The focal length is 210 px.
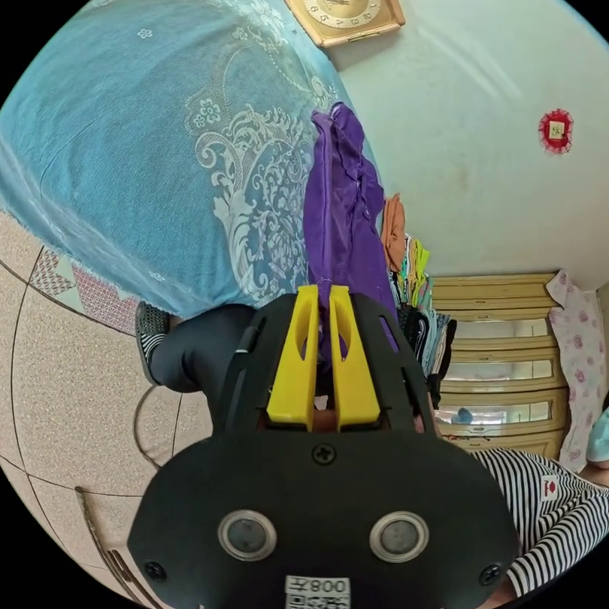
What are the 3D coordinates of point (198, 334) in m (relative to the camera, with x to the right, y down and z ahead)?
(-0.178, 0.051, 0.329)

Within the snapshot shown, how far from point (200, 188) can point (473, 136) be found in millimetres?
1301

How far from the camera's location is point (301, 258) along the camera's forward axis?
42.8 cm

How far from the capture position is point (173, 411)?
2.370 ft

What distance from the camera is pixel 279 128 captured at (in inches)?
13.50

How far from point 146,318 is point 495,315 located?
8.422ft

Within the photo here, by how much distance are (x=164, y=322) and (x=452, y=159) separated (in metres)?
1.60

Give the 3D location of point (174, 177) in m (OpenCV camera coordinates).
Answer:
(-0.154, -0.144, 0.192)

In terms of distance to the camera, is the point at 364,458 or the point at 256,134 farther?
the point at 256,134

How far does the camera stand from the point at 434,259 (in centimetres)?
179.7

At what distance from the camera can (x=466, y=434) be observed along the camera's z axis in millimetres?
1340

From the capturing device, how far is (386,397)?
0.214ft

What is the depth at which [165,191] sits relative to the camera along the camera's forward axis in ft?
0.61

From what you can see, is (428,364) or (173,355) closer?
(173,355)

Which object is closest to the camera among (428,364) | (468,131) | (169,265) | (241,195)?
(169,265)

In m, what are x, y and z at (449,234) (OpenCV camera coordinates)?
(1.189, -0.571, 1.419)

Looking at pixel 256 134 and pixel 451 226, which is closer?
pixel 256 134

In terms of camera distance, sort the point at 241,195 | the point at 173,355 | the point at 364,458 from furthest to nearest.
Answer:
the point at 173,355, the point at 241,195, the point at 364,458

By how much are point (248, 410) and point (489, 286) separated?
2481 mm

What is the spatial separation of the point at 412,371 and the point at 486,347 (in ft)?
7.36

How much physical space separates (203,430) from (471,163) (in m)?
1.99

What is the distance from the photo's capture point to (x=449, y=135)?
70.5 centimetres

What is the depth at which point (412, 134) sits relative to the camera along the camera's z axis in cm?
78.7
